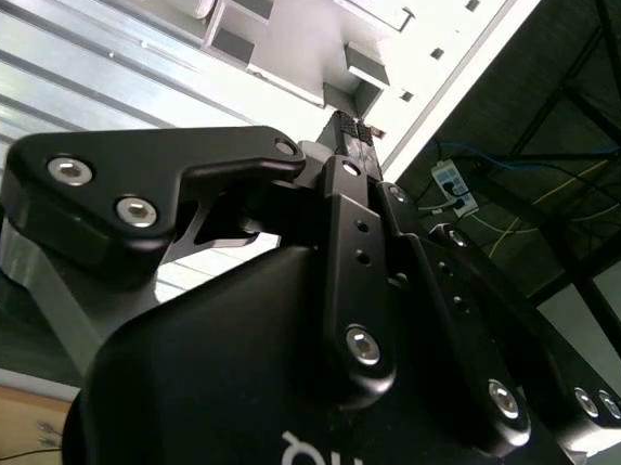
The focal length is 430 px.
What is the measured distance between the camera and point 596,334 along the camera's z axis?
4.882 ft

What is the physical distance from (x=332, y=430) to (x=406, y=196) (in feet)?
0.301

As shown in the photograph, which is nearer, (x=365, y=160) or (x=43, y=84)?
(x=365, y=160)

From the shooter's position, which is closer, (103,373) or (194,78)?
(103,373)

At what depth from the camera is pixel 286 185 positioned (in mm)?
117

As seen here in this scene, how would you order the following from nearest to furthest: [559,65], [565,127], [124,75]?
[124,75]
[559,65]
[565,127]

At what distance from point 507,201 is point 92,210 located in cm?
151.6

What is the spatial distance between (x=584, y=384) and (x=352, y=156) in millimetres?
91

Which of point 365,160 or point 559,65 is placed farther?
point 559,65

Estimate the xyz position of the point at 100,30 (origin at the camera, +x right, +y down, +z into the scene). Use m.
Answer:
(-0.156, -0.150, 0.313)

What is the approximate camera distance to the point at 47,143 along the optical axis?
0.076 metres

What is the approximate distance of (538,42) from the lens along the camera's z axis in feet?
3.640

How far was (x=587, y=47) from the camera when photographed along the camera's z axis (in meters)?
1.105

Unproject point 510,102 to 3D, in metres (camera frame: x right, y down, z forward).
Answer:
(0.579, -0.376, 1.221)

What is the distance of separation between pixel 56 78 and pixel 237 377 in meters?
0.365

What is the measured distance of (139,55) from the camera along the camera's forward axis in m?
0.326

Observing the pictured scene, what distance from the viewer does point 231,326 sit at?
0.230 feet

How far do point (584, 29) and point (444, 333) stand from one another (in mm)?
1331

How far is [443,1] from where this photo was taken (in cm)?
29.8

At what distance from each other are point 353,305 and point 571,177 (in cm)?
156.6

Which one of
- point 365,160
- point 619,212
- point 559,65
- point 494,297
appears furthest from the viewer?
point 619,212

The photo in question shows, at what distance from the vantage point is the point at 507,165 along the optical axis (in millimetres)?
1281

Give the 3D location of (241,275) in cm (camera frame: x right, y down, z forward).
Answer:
(-1.3, 0.8, 8.1)
